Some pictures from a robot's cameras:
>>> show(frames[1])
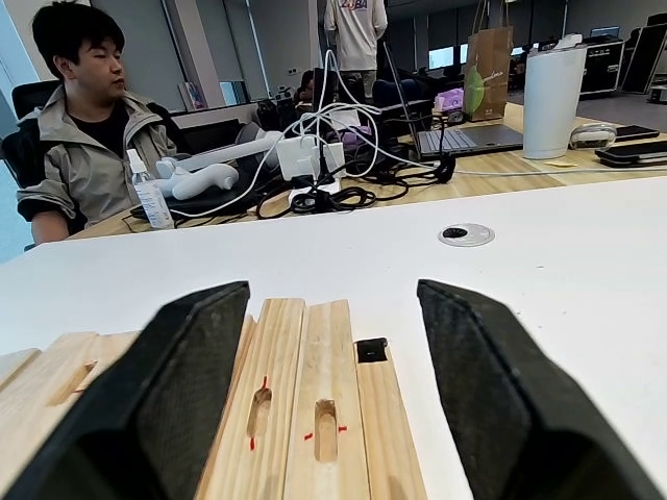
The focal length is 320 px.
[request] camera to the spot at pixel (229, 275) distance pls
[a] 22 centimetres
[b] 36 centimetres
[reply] [b] 36 centimetres
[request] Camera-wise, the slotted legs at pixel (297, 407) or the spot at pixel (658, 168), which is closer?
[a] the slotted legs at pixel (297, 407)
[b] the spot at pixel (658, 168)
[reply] [a] the slotted legs at pixel (297, 407)
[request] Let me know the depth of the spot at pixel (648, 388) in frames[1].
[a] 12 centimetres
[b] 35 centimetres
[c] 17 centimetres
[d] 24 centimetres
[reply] [c] 17 centimetres
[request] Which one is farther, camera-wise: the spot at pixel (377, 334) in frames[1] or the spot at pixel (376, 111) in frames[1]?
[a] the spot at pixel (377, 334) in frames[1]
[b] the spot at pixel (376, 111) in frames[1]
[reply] [b] the spot at pixel (376, 111) in frames[1]
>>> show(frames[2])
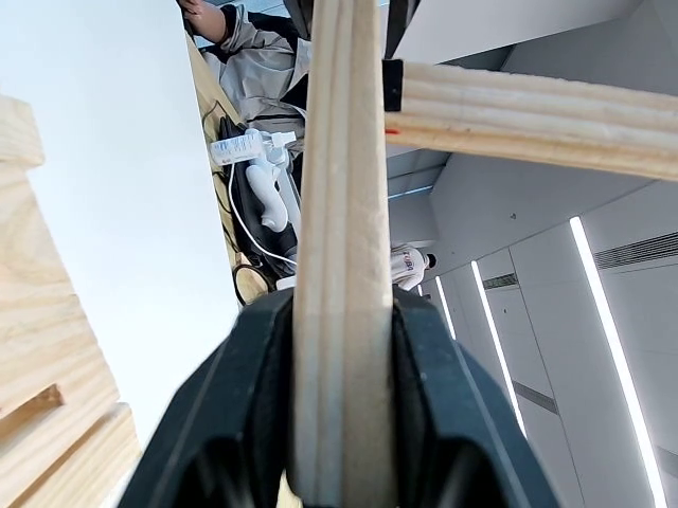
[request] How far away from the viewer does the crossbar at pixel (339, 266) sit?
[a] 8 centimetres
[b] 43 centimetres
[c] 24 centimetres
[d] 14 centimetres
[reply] [a] 8 centimetres
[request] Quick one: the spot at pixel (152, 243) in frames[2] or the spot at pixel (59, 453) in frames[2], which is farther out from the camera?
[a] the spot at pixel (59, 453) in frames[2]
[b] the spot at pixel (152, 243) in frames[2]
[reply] [b] the spot at pixel (152, 243) in frames[2]
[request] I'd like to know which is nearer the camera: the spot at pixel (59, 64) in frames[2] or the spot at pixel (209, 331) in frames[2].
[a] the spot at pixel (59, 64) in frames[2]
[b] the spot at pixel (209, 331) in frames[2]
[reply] [a] the spot at pixel (59, 64) in frames[2]
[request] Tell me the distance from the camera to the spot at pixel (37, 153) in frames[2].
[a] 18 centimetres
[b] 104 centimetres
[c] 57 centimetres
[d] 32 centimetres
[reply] [a] 18 centimetres
